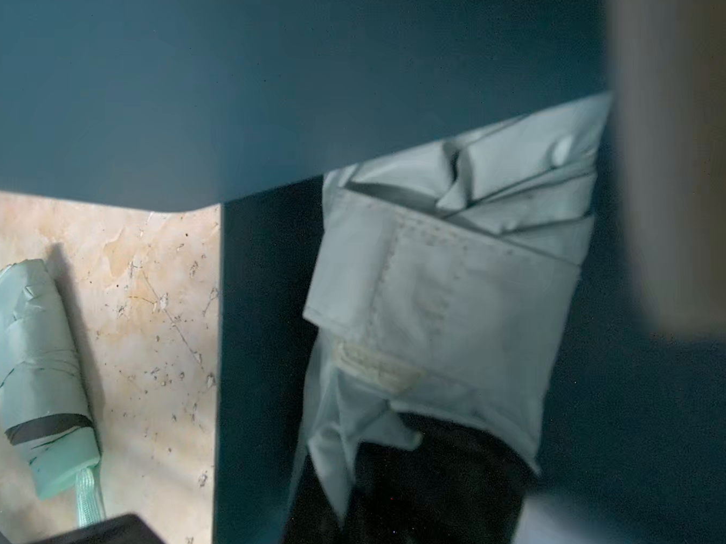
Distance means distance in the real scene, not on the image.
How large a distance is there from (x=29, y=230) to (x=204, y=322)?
270 millimetres

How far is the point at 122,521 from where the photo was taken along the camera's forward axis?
0.082 m

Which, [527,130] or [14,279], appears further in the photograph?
[14,279]

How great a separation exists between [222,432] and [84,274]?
246mm

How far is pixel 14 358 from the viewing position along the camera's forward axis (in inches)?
9.12

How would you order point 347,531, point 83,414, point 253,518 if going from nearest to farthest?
1. point 347,531
2. point 253,518
3. point 83,414

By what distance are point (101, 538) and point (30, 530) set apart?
34.8 centimetres

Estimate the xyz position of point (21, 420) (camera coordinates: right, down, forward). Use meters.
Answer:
(-0.226, 0.092, 0.221)

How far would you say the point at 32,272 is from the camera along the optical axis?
0.253m

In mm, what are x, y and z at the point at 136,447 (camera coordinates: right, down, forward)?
(-147, 106, 225)

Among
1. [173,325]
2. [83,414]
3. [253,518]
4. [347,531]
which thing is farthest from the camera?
[83,414]

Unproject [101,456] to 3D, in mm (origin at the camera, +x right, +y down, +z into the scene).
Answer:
(-186, 121, 244)

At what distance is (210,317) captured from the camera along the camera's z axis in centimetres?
19.4

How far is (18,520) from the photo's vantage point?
306 millimetres

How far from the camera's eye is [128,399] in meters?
0.230

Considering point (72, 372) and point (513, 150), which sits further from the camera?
point (72, 372)

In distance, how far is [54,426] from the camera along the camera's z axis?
224 mm

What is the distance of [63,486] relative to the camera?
23.4 centimetres

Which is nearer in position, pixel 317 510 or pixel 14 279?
pixel 317 510

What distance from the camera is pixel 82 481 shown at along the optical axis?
0.782 ft

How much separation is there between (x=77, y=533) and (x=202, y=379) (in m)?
0.122

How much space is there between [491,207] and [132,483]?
26.9cm

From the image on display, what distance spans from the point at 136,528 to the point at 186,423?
130 millimetres
